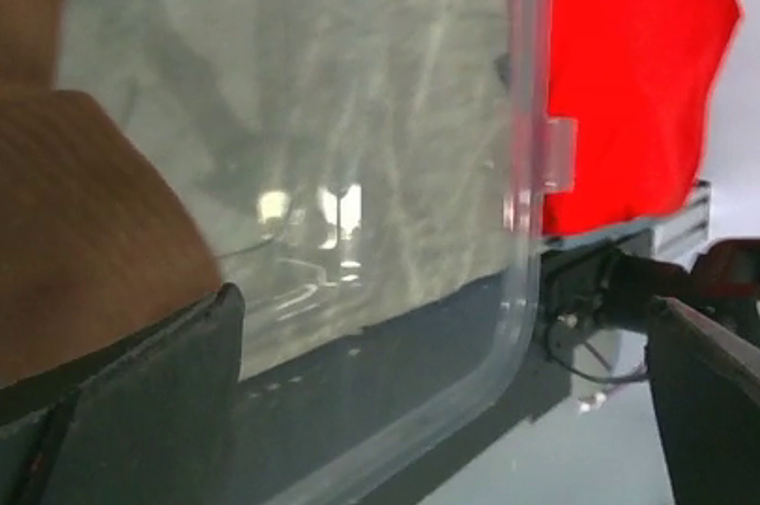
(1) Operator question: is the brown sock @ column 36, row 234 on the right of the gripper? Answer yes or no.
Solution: no
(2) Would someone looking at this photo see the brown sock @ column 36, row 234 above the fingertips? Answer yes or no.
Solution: Yes.
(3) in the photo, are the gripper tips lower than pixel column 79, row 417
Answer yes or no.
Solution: No.
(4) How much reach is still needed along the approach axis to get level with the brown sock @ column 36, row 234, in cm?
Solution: It's 6.0 centimeters.
